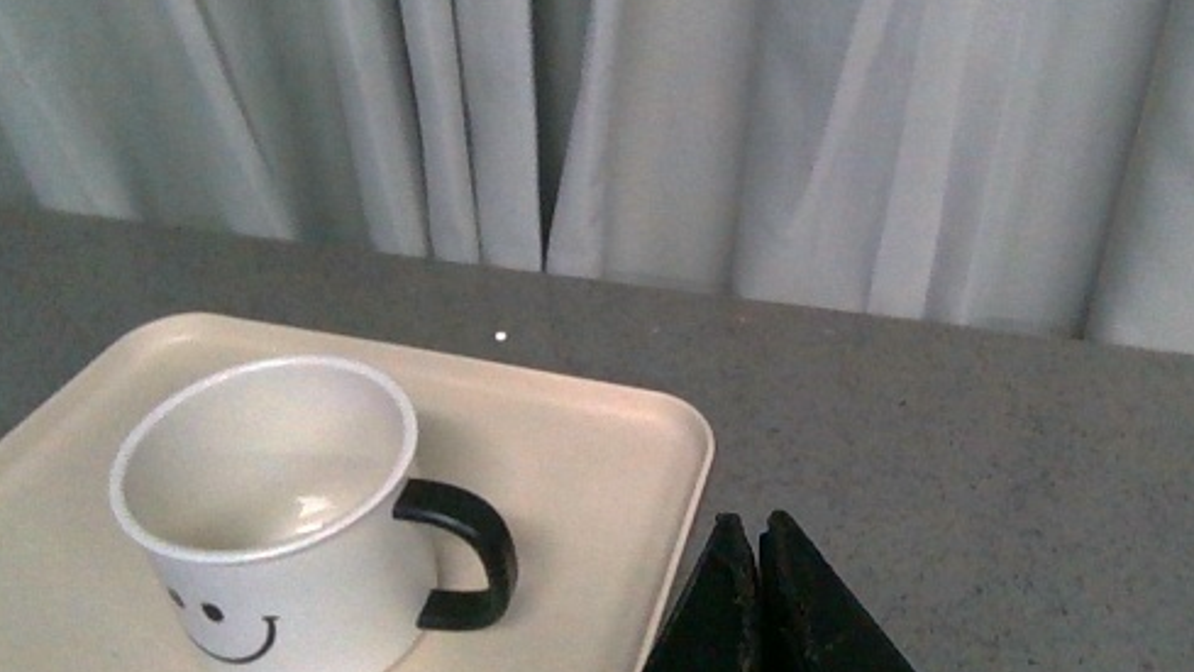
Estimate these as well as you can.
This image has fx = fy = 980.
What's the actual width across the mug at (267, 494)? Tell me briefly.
The width of the mug at (267, 494) is 8.3 cm.
